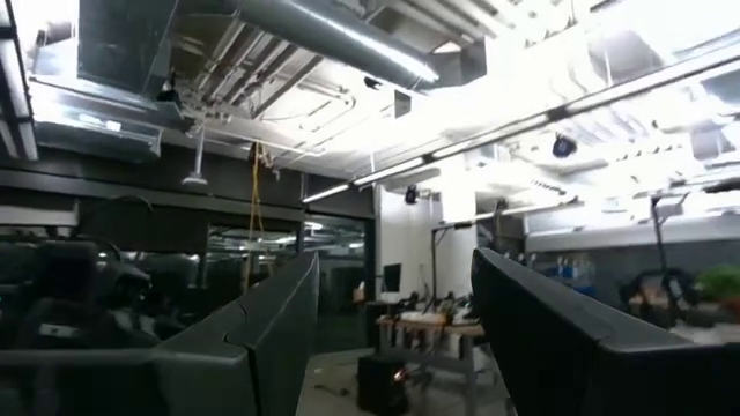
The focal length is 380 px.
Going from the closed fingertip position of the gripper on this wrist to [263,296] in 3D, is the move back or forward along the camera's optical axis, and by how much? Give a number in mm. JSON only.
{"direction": "back", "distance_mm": 33}

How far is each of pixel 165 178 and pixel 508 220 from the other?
157.03 inches

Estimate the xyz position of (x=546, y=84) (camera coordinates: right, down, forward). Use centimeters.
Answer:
(119.8, -81.0, 249.3)

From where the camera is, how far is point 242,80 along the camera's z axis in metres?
2.87

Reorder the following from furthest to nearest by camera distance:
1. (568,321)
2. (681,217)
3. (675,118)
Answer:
(681,217)
(675,118)
(568,321)

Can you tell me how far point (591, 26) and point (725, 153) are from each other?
8.639ft

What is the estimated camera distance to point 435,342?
291.9cm

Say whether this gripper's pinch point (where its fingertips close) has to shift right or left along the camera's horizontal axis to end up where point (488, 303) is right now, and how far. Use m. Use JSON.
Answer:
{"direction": "right", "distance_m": 0.019}

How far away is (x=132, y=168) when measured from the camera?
3810 millimetres

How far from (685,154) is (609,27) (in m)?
2.18

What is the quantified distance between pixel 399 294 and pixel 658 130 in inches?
110.48

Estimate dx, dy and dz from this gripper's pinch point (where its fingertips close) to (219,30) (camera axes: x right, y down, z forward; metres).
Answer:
(-0.942, -1.127, 2.247)

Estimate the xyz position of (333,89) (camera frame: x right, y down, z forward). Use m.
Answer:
(-0.279, -0.979, 3.154)

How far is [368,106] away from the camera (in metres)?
3.38

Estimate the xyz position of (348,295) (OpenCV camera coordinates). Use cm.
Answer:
(-22.4, 109.3, 462.5)

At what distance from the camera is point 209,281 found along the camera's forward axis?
3.90 metres

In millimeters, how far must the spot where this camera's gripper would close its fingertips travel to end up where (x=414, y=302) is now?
3407

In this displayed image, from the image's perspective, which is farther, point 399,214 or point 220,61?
point 399,214

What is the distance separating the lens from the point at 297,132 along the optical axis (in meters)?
3.83

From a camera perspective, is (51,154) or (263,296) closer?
(263,296)

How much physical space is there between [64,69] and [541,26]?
3.07 m

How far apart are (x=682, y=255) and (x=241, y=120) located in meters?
4.76

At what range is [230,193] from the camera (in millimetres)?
4257

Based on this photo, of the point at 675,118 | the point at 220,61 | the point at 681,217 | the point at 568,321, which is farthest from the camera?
the point at 681,217

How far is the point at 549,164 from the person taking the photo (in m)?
4.32

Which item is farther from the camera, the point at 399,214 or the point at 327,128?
the point at 399,214

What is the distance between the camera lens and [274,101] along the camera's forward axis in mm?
3232
